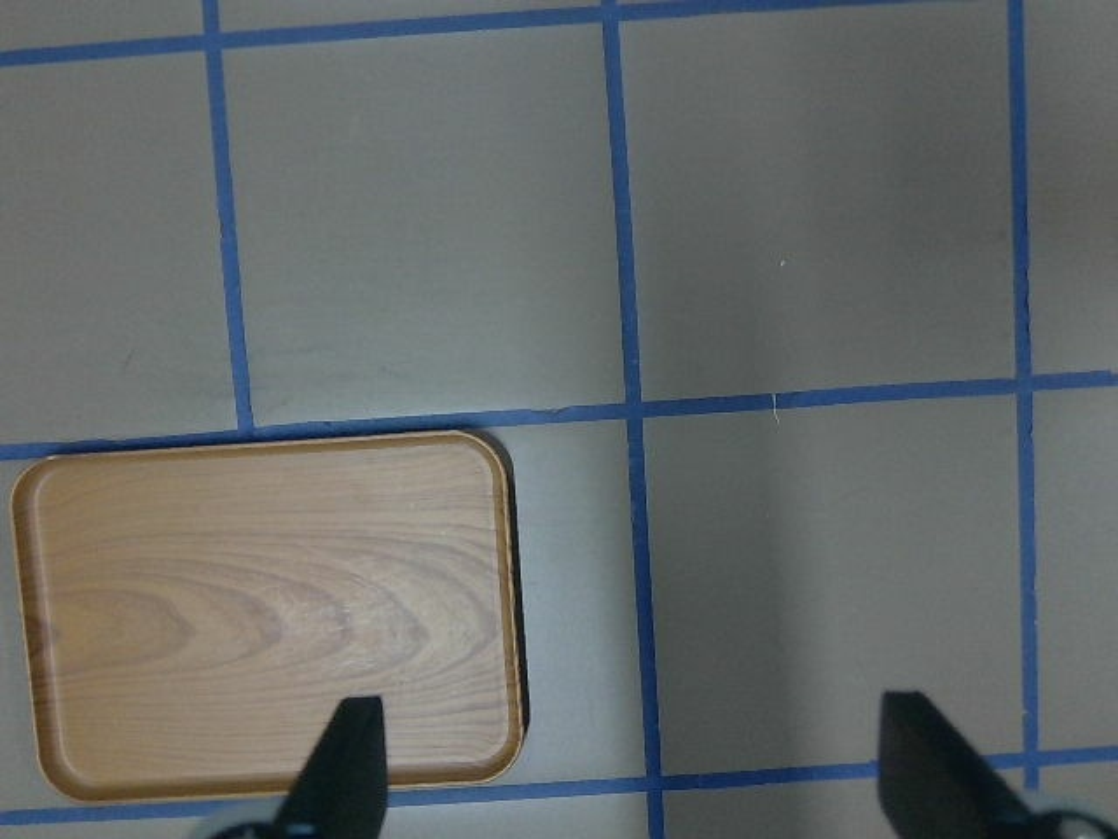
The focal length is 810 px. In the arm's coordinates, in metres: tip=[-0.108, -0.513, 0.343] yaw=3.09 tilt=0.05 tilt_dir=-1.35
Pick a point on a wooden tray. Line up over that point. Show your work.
Wooden tray: at (222, 589)
Where the gripper would land: (592, 484)
Offset right in the image ≈ -0.235 m
Offset up in the image ≈ -0.066 m
Image right, in the arm's axes = (cos(yaw), sin(yaw)) = (cos(3.09), sin(3.09)) = (-0.999, 0.052)
Image up, in the arm's axes = (-sin(yaw), cos(yaw)) = (-0.052, -0.999)
Move = offset right × image right + offset up × image up = -0.235 × (-0.999, 0.052) + (-0.066) × (-0.052, -0.999) = (0.238, 0.054) m
New position = tip + move = (-0.108, -0.513) + (0.238, 0.054) = (0.130, -0.459) m
Length of the move = √(0.238² + 0.054²) = 0.244 m
Lined up to begin with (within 0.02 m)? 0.244 ≥ 0.02, so no
